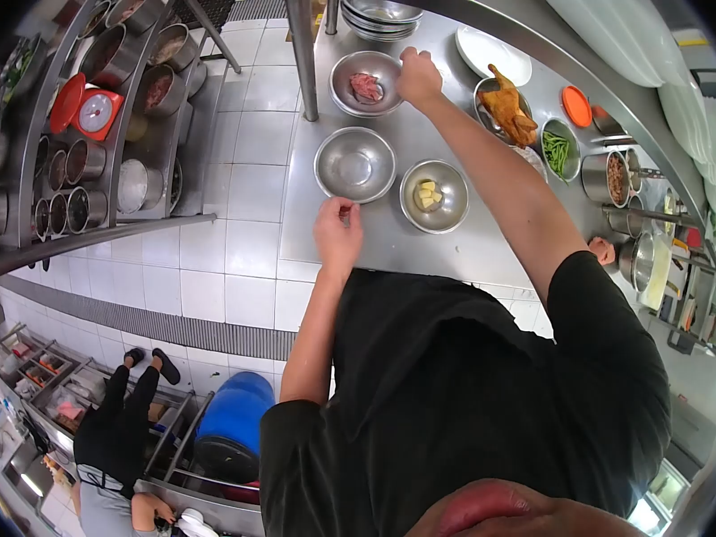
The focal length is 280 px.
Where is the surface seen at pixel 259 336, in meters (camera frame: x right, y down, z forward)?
(-0.610, 0.416, 1.598)

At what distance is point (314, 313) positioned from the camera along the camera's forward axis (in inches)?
18.07

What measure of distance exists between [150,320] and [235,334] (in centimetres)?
65.3

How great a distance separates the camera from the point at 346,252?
1.491 ft

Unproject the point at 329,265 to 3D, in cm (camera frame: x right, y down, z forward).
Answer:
(-4.7, -0.5, 45.5)

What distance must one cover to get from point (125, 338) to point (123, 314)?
0.644 feet

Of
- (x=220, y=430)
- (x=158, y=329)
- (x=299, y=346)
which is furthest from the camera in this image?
(x=158, y=329)

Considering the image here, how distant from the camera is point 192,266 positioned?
140.6cm

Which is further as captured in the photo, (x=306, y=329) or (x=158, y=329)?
(x=158, y=329)

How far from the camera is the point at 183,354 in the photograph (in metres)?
1.501

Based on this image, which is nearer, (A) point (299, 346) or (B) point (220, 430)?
(A) point (299, 346)

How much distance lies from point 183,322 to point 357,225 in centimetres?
154.8

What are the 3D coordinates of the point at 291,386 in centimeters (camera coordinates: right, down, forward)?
(-11.1, 19.6, 41.8)

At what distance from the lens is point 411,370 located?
0.853 feet

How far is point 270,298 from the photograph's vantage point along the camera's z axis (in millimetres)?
1504

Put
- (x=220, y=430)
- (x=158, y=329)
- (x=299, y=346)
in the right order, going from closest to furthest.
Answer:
1. (x=299, y=346)
2. (x=220, y=430)
3. (x=158, y=329)

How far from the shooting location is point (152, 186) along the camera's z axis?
744 millimetres

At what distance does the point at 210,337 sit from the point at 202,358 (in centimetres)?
17.8

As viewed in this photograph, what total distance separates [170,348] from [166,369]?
0.164 m

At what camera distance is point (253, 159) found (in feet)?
4.239

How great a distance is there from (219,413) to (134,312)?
0.981 m

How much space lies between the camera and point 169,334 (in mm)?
1466
